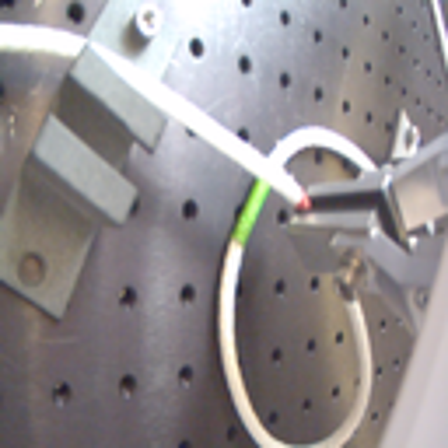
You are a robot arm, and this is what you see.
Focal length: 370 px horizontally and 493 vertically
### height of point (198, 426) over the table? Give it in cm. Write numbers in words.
Zero centimetres.

